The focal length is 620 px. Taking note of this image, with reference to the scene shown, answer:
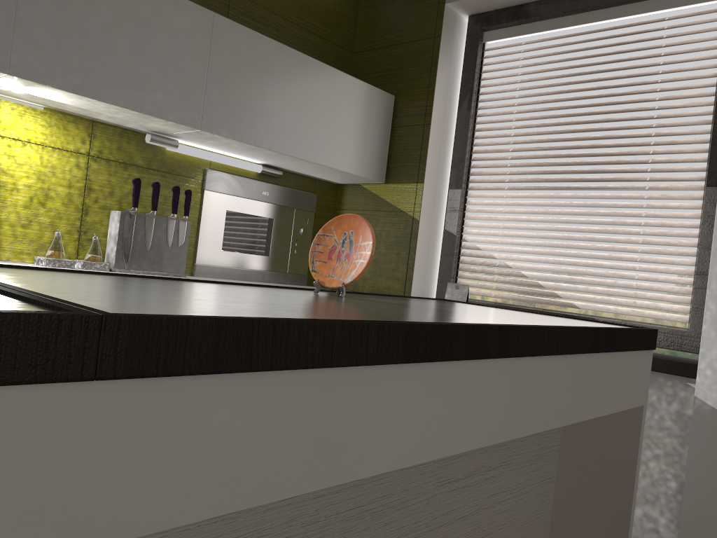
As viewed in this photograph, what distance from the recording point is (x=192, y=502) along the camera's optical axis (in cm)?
58

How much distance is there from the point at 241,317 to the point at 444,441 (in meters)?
0.43

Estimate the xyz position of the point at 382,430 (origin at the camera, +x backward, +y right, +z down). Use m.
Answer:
(-0.79, 0.03, 0.20)

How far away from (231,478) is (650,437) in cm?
196

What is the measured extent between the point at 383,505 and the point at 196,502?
0.63 meters

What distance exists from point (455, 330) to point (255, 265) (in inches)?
82.9

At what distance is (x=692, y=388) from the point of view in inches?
82.2

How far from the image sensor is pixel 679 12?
39.7 feet

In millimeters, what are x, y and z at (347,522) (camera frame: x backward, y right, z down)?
(-1070, -19, 436)

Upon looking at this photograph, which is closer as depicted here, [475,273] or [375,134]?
[375,134]

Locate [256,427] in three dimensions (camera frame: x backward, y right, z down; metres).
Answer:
(-0.63, -0.10, 0.16)

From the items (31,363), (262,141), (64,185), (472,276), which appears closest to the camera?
(31,363)

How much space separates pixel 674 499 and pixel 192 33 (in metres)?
2.31

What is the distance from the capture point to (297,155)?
8.54 feet

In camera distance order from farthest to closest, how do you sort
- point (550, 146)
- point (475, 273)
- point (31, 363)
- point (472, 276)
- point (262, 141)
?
point (475, 273) > point (472, 276) > point (550, 146) > point (262, 141) > point (31, 363)

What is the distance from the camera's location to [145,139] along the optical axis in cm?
245

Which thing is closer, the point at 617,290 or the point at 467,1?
the point at 617,290

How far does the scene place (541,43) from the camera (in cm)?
1167

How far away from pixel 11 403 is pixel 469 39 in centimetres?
291

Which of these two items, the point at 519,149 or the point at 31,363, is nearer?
the point at 31,363

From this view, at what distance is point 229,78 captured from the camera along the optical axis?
2.32 meters

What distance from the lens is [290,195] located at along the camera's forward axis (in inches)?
119

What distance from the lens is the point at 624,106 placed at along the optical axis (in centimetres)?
1195
